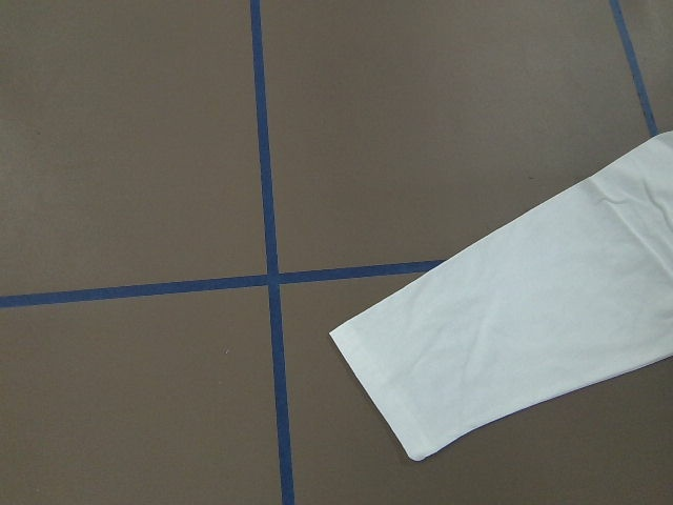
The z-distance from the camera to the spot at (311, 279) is 17.3 in.
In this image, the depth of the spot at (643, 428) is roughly 16.6 in.
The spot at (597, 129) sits 19.6 in from the camera.
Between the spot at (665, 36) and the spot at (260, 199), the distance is 18.9 in.
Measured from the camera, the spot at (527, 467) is 16.1 in away.
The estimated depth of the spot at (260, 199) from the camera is 17.9 in.
